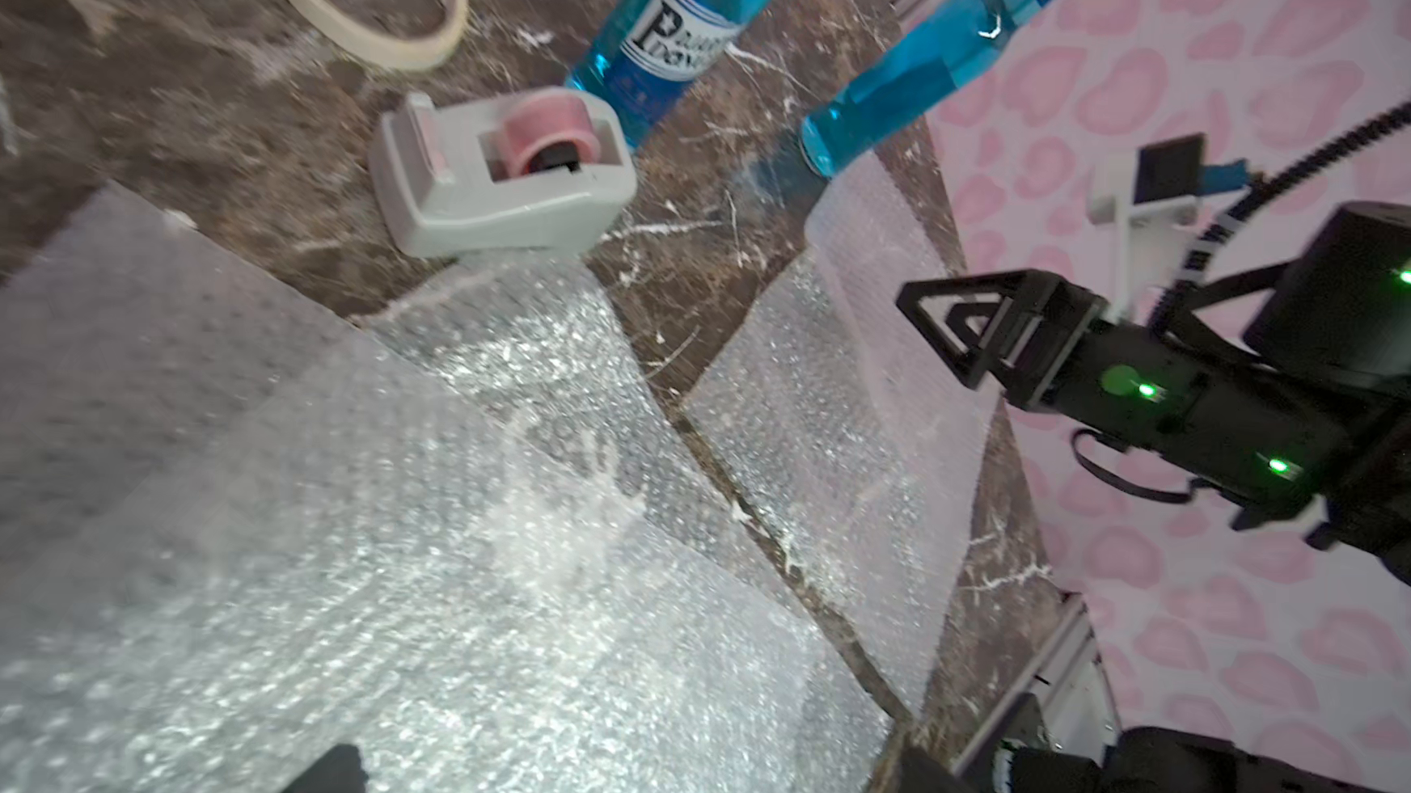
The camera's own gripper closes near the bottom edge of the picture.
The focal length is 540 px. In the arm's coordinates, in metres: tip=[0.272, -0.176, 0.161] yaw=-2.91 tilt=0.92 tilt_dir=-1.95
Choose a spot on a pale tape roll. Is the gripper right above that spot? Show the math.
Pale tape roll: at (405, 56)
Where the gripper would land: (394, 683)
Error right in the picture ≈ -0.022 m (as if seen from straight overhead; perspective puts the point's pixel right of the landing spot)
Error up in the picture ≈ 0.263 m
Picture right, in the arm's axes = (cos(yaw), sin(yaw)) = (cos(-2.91), sin(-2.91)) = (-0.973, -0.230)
Picture up, in the arm's axes = (-sin(yaw), cos(yaw)) = (0.230, -0.973)
Move = error right × picture right + error up × picture up = -0.022 × (-0.973, -0.230) + 0.263 × (0.230, -0.973) = (0.082, -0.251) m
Target = tip + move = (0.272, -0.176) + (0.082, -0.251) = (0.354, -0.427) m
Length of the move = √(0.082² + (-0.251)²) = 0.264 m
Lined up (within 0.02 m)? 0.264 ≥ 0.02, so no
